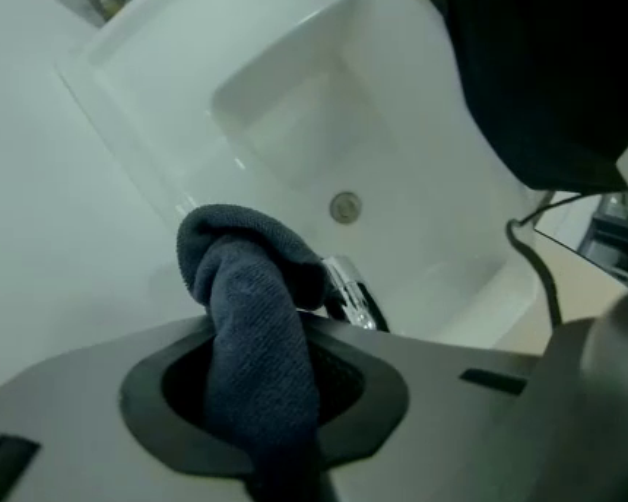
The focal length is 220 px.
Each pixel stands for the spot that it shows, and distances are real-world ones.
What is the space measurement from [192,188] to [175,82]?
6.34 inches

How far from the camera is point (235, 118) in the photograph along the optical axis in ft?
0.977

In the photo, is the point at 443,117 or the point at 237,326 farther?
the point at 443,117

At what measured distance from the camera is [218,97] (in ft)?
0.777

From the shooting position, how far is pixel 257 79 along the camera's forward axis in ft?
0.864

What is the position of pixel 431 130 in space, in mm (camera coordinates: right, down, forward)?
(244, -222, 391)

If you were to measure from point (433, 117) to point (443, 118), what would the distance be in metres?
0.020

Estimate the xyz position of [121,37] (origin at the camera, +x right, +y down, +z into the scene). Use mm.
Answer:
(-271, -313, 149)

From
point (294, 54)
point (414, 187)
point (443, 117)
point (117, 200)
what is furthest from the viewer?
point (414, 187)

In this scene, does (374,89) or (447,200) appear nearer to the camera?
(374,89)

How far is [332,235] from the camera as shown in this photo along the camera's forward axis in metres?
0.451

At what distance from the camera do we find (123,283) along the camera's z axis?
160mm

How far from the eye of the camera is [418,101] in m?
0.355

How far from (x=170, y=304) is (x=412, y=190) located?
1.610ft

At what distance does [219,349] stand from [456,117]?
494 mm

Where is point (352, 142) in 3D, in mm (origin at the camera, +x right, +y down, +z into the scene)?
(84, -210, 412)

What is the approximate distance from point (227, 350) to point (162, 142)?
0.965 feet

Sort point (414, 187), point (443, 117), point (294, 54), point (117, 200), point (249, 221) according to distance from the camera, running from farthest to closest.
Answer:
point (414, 187)
point (443, 117)
point (294, 54)
point (117, 200)
point (249, 221)

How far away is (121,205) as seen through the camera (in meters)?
0.176

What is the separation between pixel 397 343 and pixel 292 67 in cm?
39.2

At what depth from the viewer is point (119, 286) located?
6.16 inches

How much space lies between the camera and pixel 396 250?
1.643 ft

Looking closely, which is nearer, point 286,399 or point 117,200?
point 286,399
